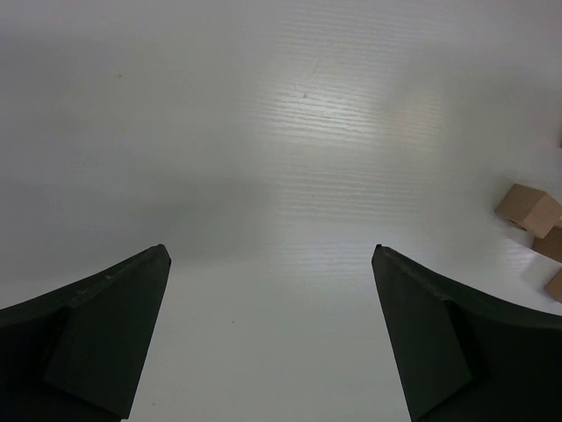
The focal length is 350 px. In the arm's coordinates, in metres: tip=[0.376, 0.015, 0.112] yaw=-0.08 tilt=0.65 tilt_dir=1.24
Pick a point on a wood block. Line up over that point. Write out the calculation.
Wood block: pixel (529, 208)
Spot straight below the gripper: (246, 203)
Error right in the picture ≈ 0.220 m
Error up in the picture ≈ -0.009 m
Picture right, in the arm's axes = (cos(yaw), sin(yaw)) = (cos(-0.08), sin(-0.08)) = (0.997, -0.080)
Picture up, in the arm's axes = (-sin(yaw), cos(yaw)) = (0.080, 0.997)
Move = error right × picture right + error up × picture up = 0.220 × (0.997, -0.080) + (-0.009) × (0.080, 0.997) = (0.219, -0.027) m
Target = tip + move = (0.376, 0.015) + (0.219, -0.027) = (0.595, -0.012) m
Distance to move = √(0.219² + (-0.027)²) = 0.221 m
Lined up before the move (within 0.02 m)? 0.221 ≥ 0.02, so no
